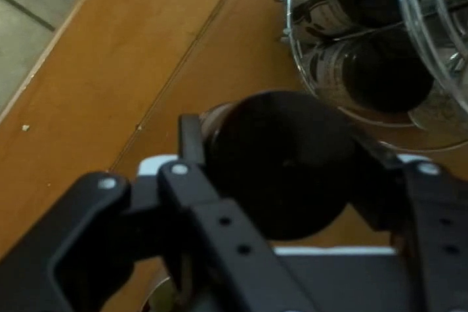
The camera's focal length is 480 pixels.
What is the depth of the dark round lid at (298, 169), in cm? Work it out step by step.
True span ≈ 4.3 cm
Endpoints: (231, 102), (341, 211)
Span in the image = sqrt((341 - 231)^2 + (211 - 102)^2) = 155 px
Distance = focal length * true span / span in the image = 480 * 4.3 / 155 = 13.3 cm
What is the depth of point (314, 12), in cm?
27.8
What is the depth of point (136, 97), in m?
0.33
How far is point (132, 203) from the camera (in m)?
0.12
